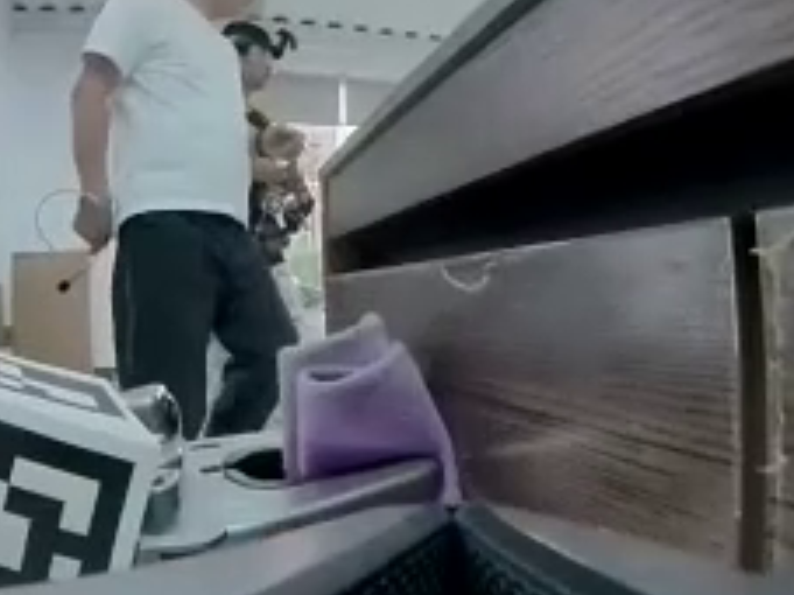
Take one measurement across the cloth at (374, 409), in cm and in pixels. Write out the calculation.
True span ≈ 6.7 cm
Edges: (281, 409), (438, 409)
Span in pixels = 438 − 281 = 157 px
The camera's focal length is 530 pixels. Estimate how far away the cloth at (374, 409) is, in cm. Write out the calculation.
Distance = focal length × true span ÷ span in pixels = 530 × 6.7 ÷ 157 = 22.6 cm
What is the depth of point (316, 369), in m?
0.216
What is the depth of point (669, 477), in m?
0.129
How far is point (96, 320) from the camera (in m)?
3.543
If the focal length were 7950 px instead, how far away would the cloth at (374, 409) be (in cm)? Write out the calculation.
Distance = focal length × true span ÷ span in pixels = 7950 × 6.7 ÷ 157 = 339.3 cm
